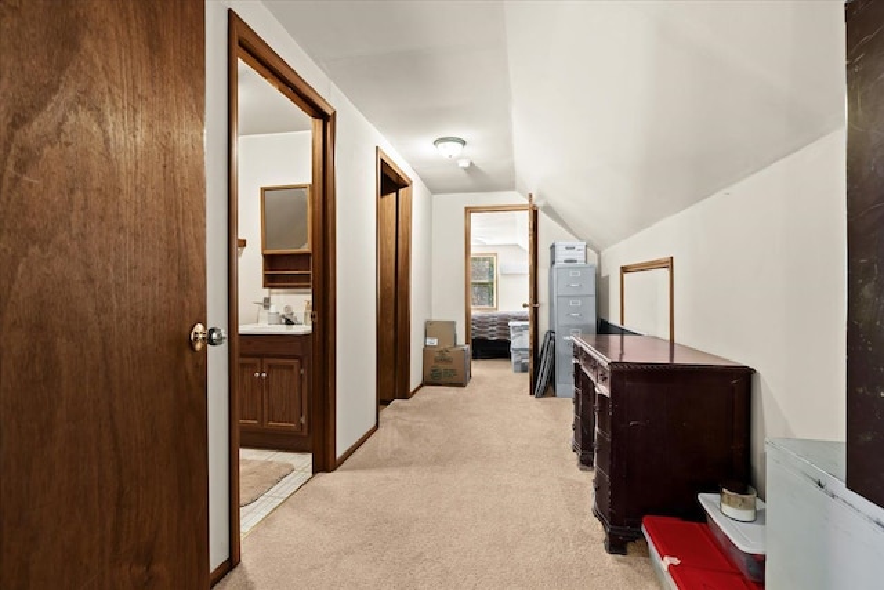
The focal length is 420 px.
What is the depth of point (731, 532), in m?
1.371
